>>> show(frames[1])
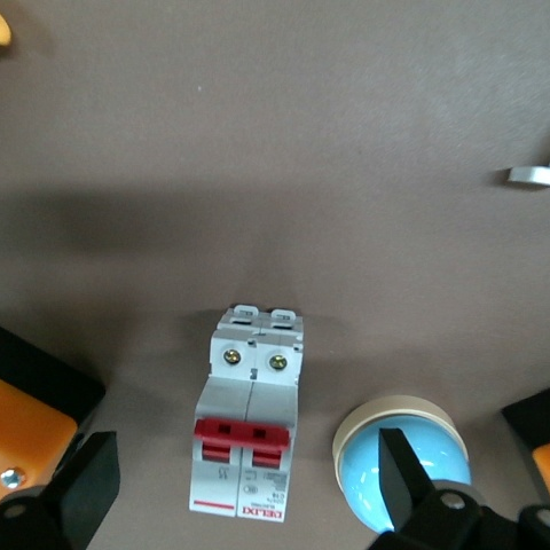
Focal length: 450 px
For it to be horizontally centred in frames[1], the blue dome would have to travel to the left.
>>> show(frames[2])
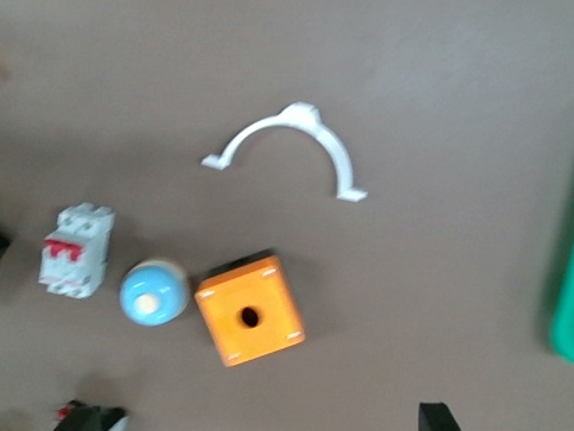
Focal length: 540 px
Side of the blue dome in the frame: left.
